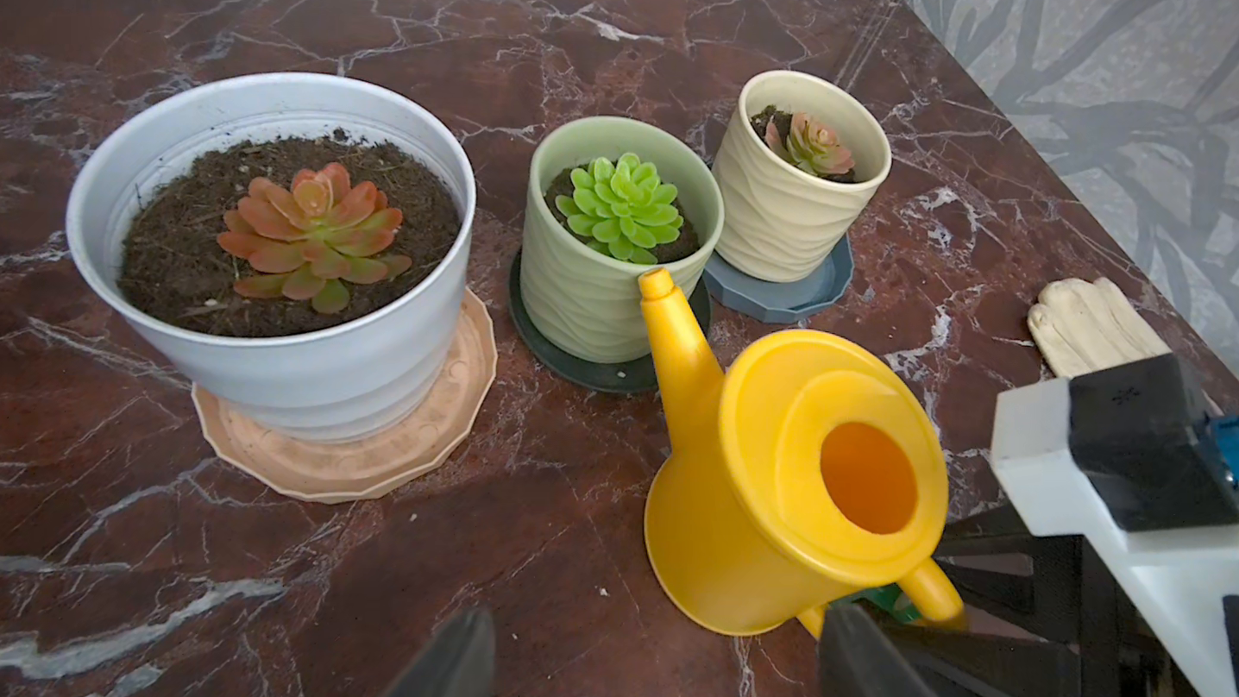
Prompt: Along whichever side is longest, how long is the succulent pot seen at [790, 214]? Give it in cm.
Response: My estimate is 13.4 centimeters.

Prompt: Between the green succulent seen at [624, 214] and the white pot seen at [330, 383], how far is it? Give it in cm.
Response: Somewhere around 15.0 centimeters.

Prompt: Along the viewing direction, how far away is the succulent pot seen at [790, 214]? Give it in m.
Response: I'd estimate 0.353 meters.

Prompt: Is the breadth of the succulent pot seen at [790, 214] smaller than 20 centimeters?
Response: Yes

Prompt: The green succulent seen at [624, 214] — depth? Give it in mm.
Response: Estimated at 295 millimeters.

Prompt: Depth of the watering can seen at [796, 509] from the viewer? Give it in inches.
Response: Approximately 7.6 inches.

